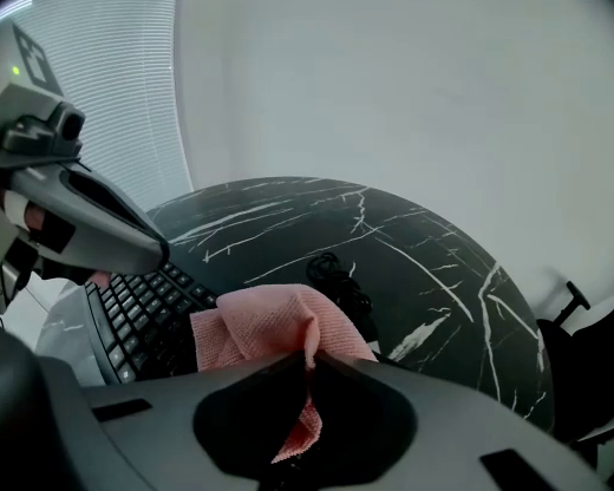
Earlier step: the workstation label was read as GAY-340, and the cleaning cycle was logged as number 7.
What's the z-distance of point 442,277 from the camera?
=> It's about 19.8 cm away.
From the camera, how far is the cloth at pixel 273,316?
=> I'd say 11.7 cm.
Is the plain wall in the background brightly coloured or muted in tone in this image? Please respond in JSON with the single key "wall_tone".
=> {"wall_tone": "muted"}
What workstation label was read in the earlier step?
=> The workstation label was read as GAY-340.
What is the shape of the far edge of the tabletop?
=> Curved and rounded
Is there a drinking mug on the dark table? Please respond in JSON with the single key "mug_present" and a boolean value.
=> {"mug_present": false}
